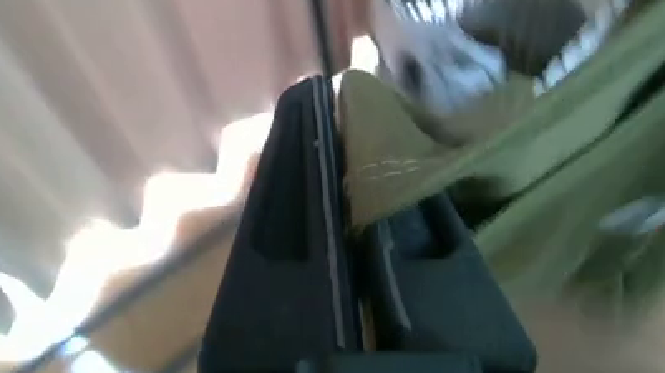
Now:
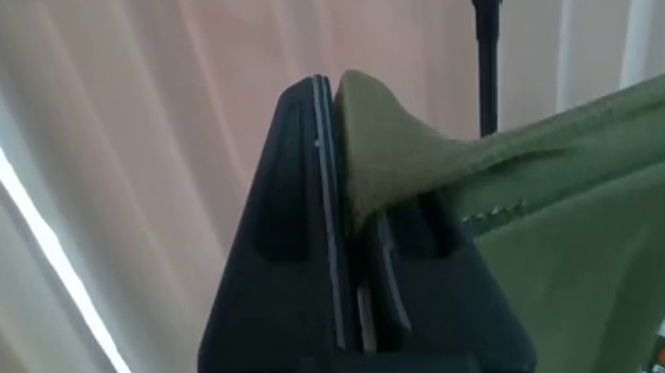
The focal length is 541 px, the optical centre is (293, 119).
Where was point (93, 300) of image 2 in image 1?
out of view
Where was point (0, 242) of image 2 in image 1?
out of view
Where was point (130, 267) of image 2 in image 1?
out of view
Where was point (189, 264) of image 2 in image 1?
out of view
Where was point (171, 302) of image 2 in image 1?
out of view
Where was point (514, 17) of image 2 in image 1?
out of view
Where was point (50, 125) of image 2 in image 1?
out of view
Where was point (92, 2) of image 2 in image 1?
out of view
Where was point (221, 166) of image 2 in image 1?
out of view
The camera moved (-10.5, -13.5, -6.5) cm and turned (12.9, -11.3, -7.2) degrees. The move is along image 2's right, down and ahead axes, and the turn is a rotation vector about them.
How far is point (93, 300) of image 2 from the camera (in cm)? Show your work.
In image 1: out of view, so can't triangulate
Depth ≈ 73.2 cm
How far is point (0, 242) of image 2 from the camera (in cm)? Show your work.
In image 1: out of view, so can't triangulate
Depth ≈ 64.0 cm
